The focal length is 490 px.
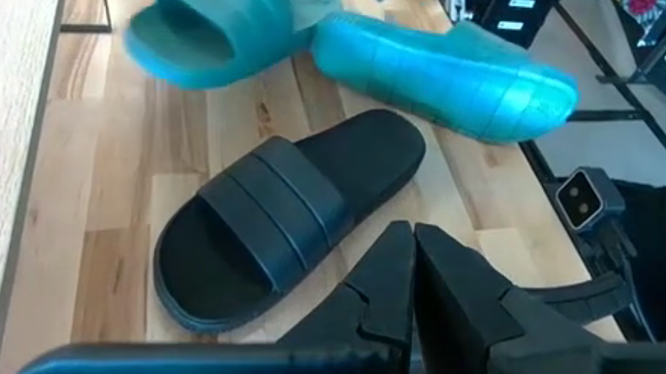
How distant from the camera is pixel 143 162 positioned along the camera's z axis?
40.8 cm

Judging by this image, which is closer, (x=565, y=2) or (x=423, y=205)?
(x=423, y=205)

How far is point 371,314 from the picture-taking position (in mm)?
65

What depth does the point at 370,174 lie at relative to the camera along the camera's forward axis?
1.337 ft

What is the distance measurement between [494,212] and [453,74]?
0.13 metres

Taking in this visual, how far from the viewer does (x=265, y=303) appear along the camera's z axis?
326 mm

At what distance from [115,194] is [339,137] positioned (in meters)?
0.18

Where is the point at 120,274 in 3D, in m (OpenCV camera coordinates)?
(-0.143, 0.059, 0.347)

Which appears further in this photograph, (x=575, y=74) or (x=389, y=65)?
(x=575, y=74)

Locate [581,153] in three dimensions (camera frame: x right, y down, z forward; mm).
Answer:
(947, -126, 1781)

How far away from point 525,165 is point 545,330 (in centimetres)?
45.6

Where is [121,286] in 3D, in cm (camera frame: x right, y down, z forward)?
(-14.0, 6.6, 34.2)

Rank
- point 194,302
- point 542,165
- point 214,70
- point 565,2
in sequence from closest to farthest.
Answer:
point 194,302 < point 214,70 < point 542,165 < point 565,2

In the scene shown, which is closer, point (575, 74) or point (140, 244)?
point (140, 244)

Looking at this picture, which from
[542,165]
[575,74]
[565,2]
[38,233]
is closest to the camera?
[38,233]

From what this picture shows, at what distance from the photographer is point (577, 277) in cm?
40.7

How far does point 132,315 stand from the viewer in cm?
33.2

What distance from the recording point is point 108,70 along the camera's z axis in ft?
1.53

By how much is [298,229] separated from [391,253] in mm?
244

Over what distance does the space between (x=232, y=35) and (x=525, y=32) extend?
575 millimetres

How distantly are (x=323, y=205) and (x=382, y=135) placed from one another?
4.95 inches

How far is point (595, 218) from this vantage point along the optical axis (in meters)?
0.41

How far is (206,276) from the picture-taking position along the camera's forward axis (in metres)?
0.33
